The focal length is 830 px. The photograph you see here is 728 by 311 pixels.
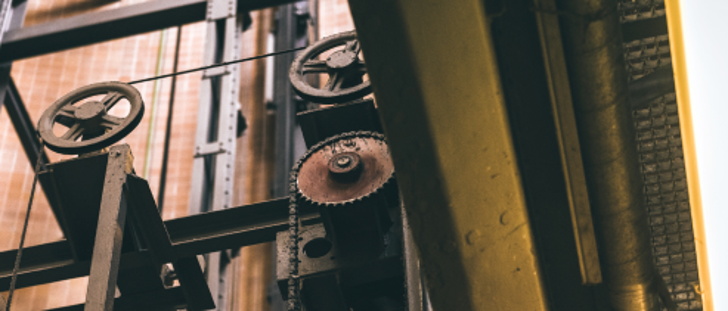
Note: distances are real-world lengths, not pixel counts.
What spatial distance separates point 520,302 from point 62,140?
3.04 meters

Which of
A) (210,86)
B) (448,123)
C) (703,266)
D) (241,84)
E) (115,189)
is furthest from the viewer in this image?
(241,84)

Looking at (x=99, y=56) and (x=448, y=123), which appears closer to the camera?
(x=448, y=123)

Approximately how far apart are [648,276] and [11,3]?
28.4 feet

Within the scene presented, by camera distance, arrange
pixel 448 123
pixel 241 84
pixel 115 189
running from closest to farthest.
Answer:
pixel 448 123, pixel 115 189, pixel 241 84

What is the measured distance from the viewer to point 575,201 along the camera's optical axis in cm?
322

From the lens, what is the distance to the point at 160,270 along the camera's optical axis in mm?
5109

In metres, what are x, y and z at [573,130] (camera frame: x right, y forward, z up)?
(0.76, 3.03, 0.09)

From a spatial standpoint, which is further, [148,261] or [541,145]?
[148,261]

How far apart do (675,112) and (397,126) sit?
4.29ft

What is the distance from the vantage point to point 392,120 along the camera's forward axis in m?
2.87

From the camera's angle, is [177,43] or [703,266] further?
[177,43]

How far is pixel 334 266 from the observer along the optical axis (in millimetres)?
4535

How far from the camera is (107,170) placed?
4560 millimetres

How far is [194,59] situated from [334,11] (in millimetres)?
2078

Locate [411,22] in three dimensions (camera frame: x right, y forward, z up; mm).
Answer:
(151, 2663, 425)

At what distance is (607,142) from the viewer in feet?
9.79

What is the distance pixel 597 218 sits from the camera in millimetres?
3197

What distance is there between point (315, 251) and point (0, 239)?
6742 millimetres

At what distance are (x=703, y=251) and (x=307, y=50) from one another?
345 cm

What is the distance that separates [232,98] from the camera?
8722mm

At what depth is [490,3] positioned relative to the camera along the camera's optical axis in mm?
2830

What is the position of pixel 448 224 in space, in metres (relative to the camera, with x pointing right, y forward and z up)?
(0.31, 3.09, -0.26)
